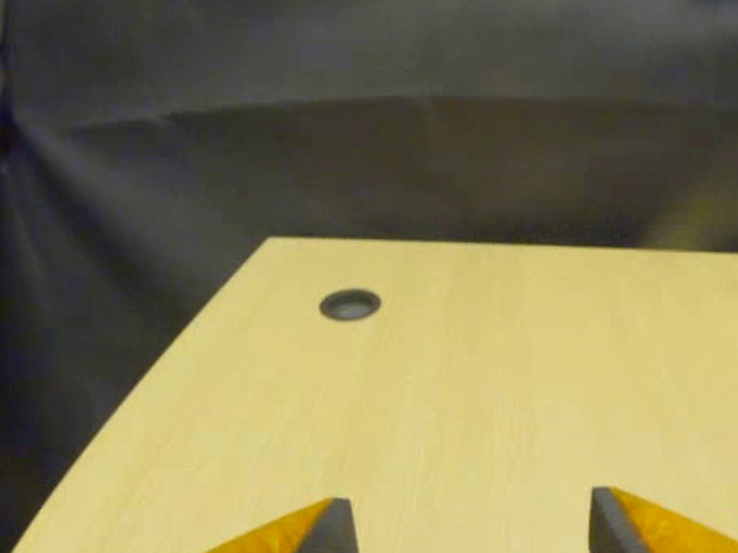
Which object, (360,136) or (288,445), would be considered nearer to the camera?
(288,445)

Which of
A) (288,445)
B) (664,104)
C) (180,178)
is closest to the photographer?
(288,445)

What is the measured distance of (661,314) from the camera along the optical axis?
1.517ft

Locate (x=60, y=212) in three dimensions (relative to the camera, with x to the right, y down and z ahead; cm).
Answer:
(-50.3, -11.3, 72.6)

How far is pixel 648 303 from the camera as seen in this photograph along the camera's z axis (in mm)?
486

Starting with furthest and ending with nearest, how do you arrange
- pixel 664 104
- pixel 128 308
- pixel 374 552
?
pixel 128 308 > pixel 664 104 > pixel 374 552

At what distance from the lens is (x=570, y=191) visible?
60.3 cm

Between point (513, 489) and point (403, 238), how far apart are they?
43.3 cm

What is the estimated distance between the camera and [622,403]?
35.8cm

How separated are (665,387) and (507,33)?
18.26 inches

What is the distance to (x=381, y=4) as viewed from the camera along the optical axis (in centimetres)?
53.0

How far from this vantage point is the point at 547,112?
559mm

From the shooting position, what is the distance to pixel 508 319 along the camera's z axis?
48.3 cm

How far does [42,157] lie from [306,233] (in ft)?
1.52

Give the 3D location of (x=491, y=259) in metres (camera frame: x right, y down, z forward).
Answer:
(0.146, -0.023, 0.606)

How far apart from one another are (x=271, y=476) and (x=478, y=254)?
0.40 m

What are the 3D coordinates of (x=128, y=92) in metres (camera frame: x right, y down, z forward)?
(-0.344, -0.282, 0.625)

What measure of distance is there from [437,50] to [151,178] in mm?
433

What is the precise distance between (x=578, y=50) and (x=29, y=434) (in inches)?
42.56

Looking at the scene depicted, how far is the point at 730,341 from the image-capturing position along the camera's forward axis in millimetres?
406

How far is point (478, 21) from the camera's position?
0.52 metres

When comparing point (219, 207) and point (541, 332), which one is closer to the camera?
point (541, 332)

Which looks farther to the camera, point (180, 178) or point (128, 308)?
point (128, 308)
